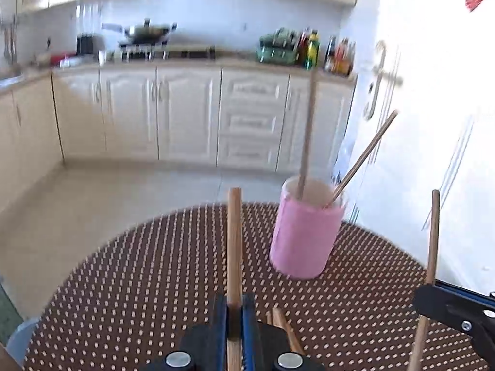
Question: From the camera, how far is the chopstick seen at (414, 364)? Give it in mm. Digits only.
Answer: 138

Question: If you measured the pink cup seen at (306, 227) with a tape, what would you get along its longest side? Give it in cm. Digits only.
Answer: 12.5

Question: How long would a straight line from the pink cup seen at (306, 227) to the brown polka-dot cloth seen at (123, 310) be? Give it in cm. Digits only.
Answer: 22.5

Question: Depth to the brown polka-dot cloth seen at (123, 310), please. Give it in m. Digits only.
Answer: 0.312

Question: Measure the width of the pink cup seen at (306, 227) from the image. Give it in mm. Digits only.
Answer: 75

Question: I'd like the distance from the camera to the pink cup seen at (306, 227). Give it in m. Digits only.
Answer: 0.329

